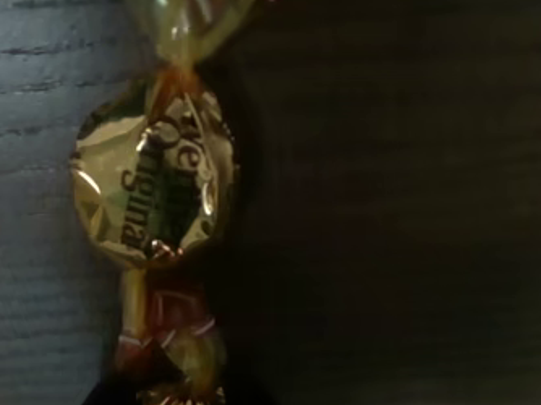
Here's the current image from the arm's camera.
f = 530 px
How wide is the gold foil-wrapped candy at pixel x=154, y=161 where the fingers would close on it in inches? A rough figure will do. Approximately 1 in
